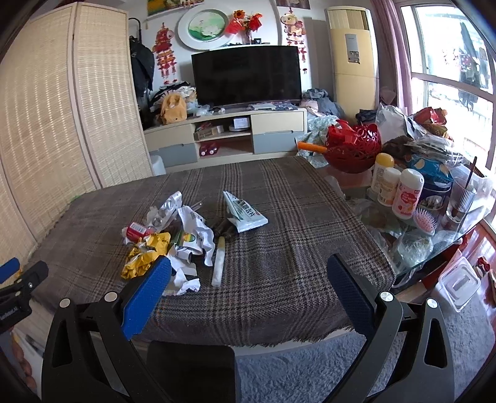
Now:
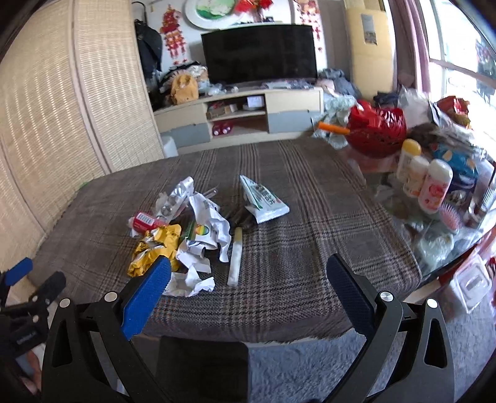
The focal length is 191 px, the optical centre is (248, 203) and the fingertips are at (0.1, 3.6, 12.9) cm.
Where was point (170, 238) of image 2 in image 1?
[161, 244]
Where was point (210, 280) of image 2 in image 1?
[196, 281]
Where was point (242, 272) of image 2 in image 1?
[225, 274]
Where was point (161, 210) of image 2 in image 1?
[152, 221]
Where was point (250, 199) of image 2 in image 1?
[232, 212]
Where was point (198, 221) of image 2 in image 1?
[186, 230]
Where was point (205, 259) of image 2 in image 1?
[192, 263]
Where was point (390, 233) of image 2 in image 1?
[363, 238]
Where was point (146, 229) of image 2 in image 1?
[139, 236]
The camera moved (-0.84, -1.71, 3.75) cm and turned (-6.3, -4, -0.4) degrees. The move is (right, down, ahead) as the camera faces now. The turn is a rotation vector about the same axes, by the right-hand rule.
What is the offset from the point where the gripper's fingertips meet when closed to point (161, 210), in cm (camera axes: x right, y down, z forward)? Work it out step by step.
Match in image 1: (152, 221)
Lens distortion: too large to triangulate
Depth by eye ≈ 33.5 cm
Right of the camera ≈ -16.4 cm
Down from the camera ≈ 1.2 cm
Offset = (right, down, depth) - fingertips = (-16.4, 1.2, 33.5) - (0.1, 3.6, 12.9) = (-16.5, -2.4, 20.6) cm
Would the fingertips close on that exact spot? no
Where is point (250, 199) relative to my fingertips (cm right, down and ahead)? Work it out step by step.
Match in image 1: (232, 212)
Lens distortion: small
Corrected for the turn = (232, 212) rotated by (6.3, 4, 0.4) degrees = (245, 191)
Disparity in y = 191 - 199 = -8 px, too small to triangulate
Depth by eye ≈ 32.0 cm
Right of the camera = (x - centre x) × depth / focal length = (250 - 248) × 32.0 / 191 = 0.3 cm
Down from the camera = (y - centre y) × depth / focal length = (199 - 203) × 32.0 / 191 = -0.7 cm
Offset = (right, down, depth) - fingertips = (0.3, -0.7, 32.0) - (0.1, 3.6, 12.9) = (0.2, -4.3, 19.1) cm
Would the fingertips close on that exact spot? no
